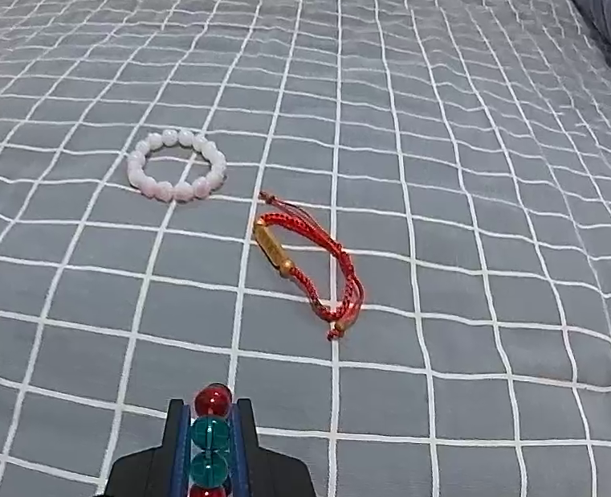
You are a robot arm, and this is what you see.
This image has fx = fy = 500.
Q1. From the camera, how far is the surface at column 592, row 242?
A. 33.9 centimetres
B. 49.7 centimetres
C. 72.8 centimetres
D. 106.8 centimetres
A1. A

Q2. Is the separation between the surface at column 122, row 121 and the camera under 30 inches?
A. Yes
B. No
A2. A

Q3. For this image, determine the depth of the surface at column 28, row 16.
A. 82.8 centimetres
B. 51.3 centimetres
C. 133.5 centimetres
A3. B

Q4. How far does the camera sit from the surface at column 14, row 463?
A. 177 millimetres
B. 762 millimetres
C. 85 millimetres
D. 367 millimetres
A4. A

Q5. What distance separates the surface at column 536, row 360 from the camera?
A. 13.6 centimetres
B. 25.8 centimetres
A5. B

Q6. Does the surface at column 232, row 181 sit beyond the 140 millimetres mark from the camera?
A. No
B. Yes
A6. B

